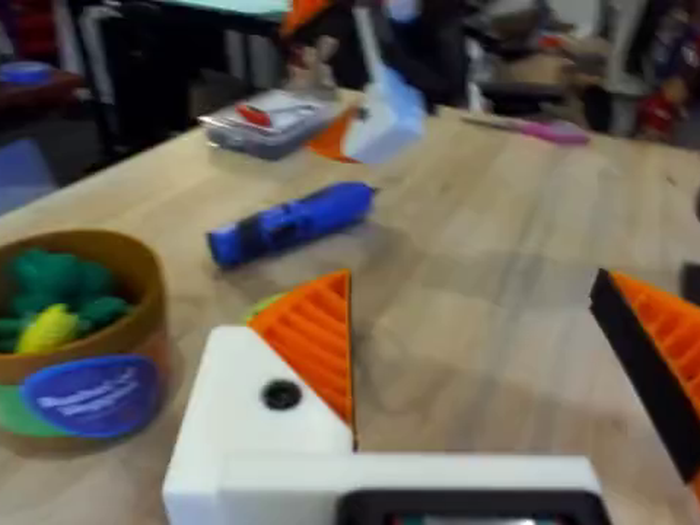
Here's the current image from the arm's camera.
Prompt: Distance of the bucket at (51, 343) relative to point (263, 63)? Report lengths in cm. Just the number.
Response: 263.4

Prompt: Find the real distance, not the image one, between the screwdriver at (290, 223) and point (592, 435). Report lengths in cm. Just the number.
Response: 33.1

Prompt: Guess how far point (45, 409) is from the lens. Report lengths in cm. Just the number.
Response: 30.9

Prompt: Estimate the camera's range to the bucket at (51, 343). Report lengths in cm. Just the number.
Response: 30.3

